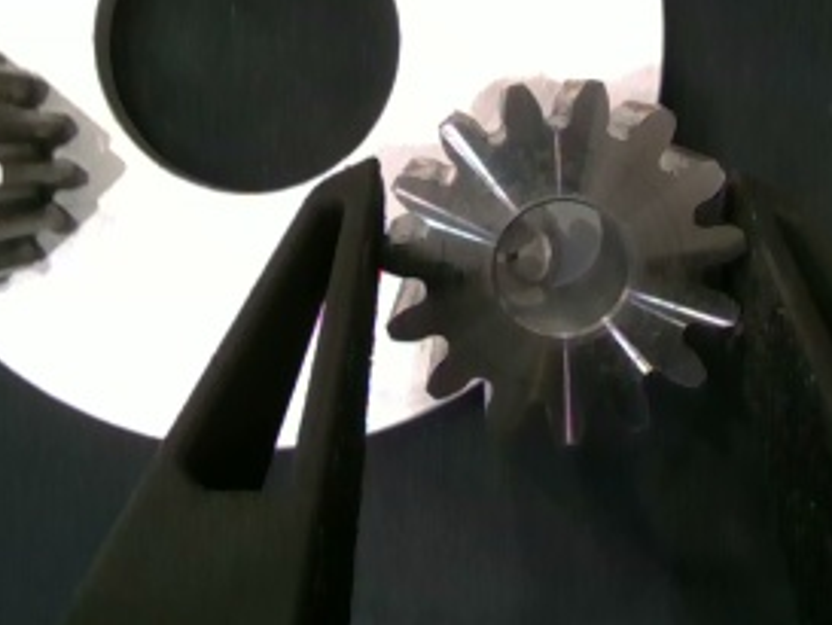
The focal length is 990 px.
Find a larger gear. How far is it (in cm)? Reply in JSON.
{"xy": [553, 245], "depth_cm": 11.2}
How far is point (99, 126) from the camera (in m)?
0.167
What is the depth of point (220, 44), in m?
0.172
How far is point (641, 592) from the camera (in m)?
0.182
